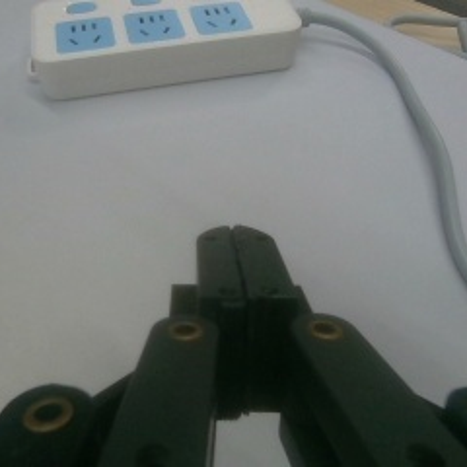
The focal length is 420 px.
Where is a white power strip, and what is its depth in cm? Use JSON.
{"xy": [113, 45], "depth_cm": 25.0}
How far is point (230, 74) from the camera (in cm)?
27.6
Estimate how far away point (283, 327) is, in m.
0.080
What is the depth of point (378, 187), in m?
0.229
